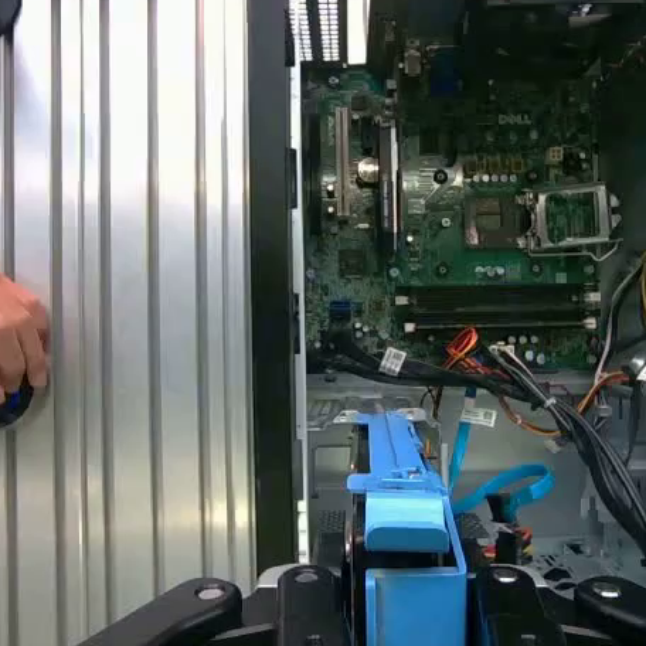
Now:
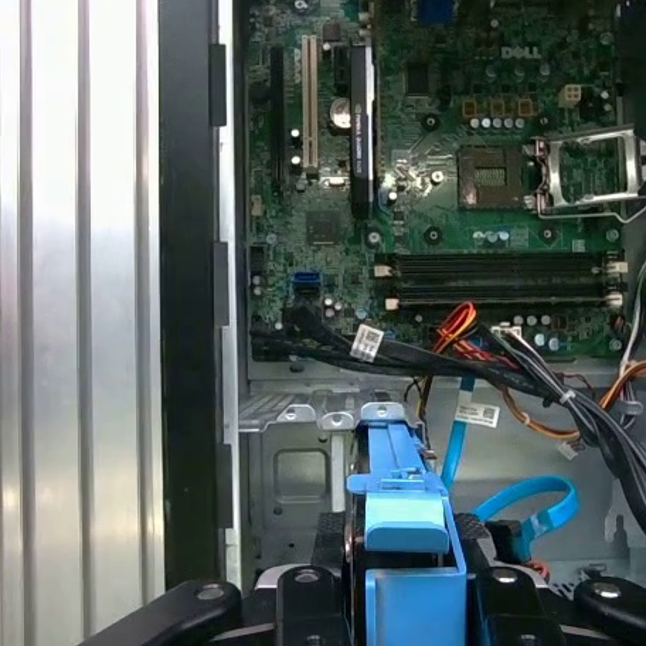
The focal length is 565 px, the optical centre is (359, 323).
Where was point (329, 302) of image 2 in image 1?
[358, 325]
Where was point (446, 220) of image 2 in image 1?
[453, 257]
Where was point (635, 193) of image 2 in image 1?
[606, 237]
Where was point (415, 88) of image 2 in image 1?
[428, 149]
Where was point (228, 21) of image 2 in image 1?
[298, 131]
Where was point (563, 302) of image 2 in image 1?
[548, 325]
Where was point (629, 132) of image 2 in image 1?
[602, 187]
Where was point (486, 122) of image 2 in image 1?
[486, 177]
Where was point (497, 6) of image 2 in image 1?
[495, 82]
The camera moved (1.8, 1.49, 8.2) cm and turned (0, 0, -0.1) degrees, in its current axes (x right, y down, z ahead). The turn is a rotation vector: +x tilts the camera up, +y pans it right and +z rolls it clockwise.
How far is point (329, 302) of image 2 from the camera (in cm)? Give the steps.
In image 1: (358, 325)
Lens distortion: small
Corrected for the turn = (358, 325) rotated by (0, 0, 0.1) degrees = (358, 325)
Parallax in x = 358 − 329 = 29 px
Pixels from centre = 358 − 359 = -1 px
Depth = (focal length × move right − pixels from centre × move ahead) / parallax = (565 × 1.8 − (-1) × 8.2) / 29 = (1017 − (-8.2)) / 29 = 1025.2 / 29 = 35.4 cm
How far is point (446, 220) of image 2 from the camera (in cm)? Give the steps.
In image 1: (453, 257)
Lens distortion: small
Corrected for the turn = (453, 257) rotated by (0, 0, 0.1) degrees = (453, 257)
Parallax in y = 257 − 220 = 37 px
Pixels from centre = 257 − 323 = -66 px
Depth = (focal length × move down − pixels from centre × move ahead) / parallax = (565 × 1.49 − (-66) × 8.2) / 37 = (841.85 − (-541.2)) / 37 = 1383.05 / 37 = 37.4 cm
